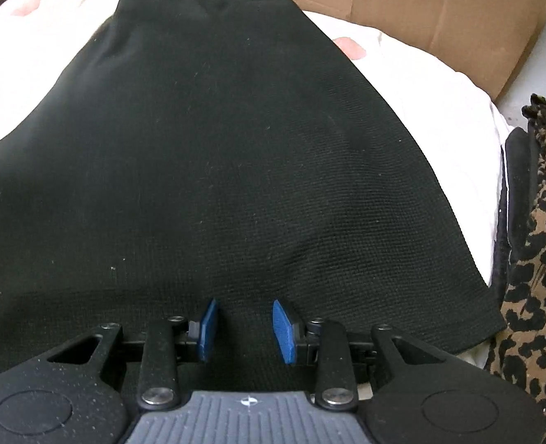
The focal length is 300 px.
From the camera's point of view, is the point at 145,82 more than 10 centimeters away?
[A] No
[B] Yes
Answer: [B]
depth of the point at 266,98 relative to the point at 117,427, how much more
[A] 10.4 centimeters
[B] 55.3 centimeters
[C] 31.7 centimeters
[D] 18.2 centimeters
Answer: [D]
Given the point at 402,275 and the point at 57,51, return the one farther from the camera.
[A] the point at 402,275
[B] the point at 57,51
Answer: [B]
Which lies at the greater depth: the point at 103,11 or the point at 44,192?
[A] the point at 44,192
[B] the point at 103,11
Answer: [B]
